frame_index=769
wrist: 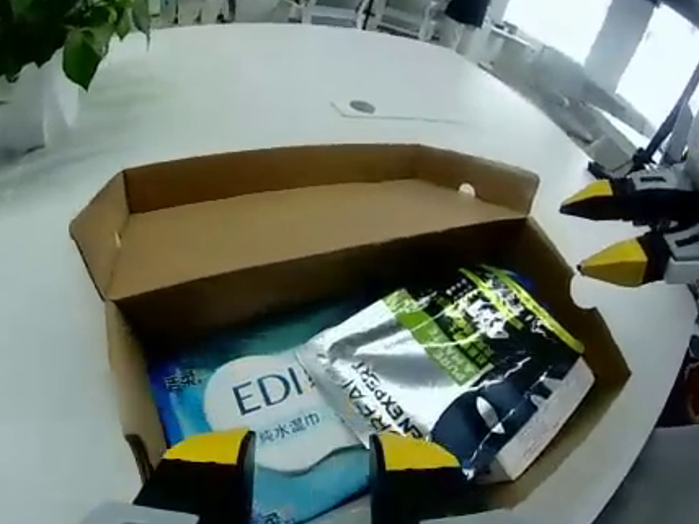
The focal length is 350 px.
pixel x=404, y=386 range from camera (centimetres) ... 17.8
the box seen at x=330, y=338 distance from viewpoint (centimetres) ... 19.7
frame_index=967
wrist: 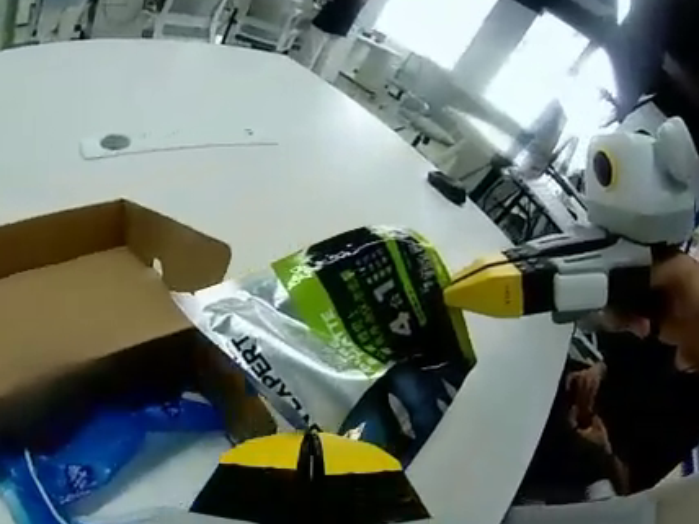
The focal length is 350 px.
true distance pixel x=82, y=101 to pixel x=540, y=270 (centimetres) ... 59.6
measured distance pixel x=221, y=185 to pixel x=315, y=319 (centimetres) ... 28.2
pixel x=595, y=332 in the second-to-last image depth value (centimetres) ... 20.5
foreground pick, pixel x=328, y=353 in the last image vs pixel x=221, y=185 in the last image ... pixel x=328, y=353 in the last image
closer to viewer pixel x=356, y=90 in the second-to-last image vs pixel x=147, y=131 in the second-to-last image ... pixel x=147, y=131 in the second-to-last image
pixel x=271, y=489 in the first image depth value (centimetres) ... 14.0
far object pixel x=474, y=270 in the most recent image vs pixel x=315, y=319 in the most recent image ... pixel x=474, y=270 in the most recent image
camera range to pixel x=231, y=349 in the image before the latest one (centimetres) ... 18.3
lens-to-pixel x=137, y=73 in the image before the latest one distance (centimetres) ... 46.4
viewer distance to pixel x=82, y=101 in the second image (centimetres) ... 36.4
